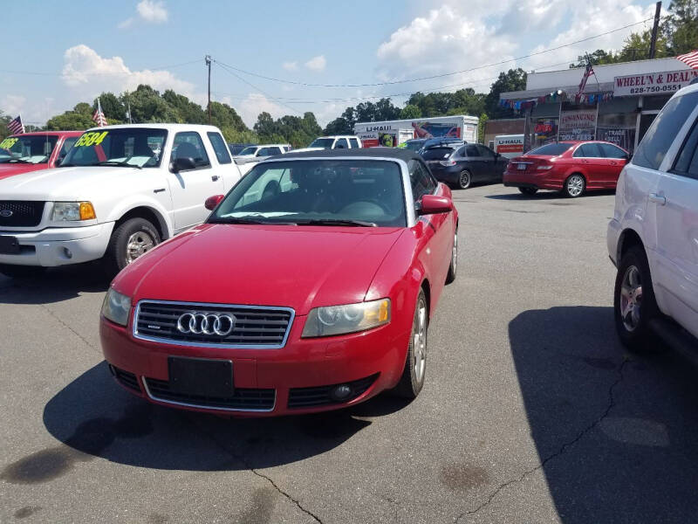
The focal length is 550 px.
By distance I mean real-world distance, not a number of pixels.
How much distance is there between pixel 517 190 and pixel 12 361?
1573 cm

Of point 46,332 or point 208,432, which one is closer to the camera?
point 208,432

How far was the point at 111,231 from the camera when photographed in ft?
20.2

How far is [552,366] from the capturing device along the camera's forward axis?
4.09 m

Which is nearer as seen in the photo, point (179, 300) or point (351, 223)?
point (179, 300)

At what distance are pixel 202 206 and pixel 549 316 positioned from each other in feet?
15.5

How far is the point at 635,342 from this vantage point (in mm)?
4207

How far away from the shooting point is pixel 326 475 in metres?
2.80

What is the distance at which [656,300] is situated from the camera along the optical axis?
384 cm

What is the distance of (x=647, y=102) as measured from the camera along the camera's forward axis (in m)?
22.3

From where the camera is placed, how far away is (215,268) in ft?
10.6

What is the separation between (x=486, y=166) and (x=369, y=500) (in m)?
17.7

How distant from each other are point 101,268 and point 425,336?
538 cm

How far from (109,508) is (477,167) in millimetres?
17752

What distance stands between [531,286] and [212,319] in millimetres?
4411

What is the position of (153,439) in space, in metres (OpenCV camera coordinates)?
(-1.12, 1.02, 3.14)

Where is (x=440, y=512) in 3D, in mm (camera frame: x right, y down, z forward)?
(416, 1140, 2504)

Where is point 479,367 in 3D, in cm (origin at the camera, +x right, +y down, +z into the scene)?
(97, 78, 409)

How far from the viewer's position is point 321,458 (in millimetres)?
2957

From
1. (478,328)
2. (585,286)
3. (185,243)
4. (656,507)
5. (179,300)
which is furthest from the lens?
(585,286)

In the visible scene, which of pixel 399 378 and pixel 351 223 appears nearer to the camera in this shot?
pixel 399 378

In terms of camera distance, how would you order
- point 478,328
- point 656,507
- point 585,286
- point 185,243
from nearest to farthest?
point 656,507, point 185,243, point 478,328, point 585,286

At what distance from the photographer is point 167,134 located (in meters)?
7.31
